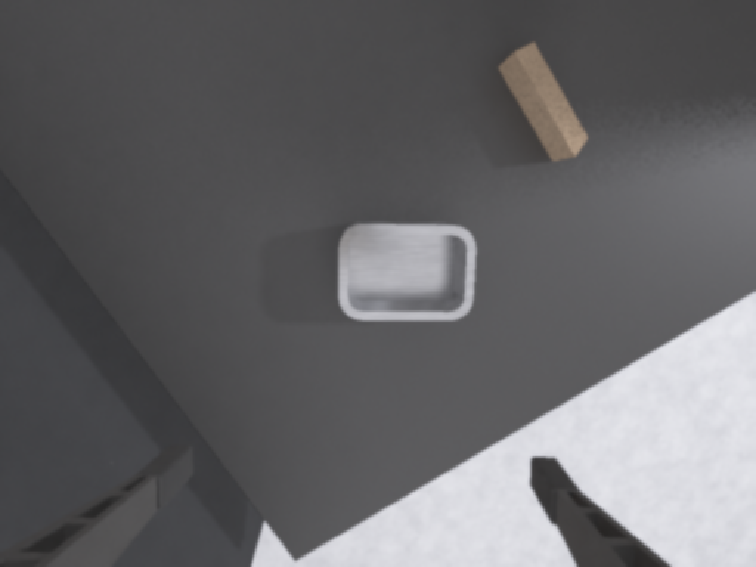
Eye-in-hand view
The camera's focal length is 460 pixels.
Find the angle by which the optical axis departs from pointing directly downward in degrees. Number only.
10

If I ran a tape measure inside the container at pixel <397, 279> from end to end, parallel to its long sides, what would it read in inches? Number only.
3.8

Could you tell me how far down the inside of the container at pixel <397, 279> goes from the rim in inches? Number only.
1.7

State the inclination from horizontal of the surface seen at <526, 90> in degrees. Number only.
89

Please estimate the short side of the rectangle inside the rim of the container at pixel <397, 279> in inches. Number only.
2.5

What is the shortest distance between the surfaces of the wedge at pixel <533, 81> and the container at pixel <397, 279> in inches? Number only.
4.2

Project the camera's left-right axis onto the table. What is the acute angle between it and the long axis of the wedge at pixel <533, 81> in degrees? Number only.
56

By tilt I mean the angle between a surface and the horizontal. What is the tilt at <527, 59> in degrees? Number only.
47

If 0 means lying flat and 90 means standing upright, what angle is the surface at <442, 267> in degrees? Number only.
0

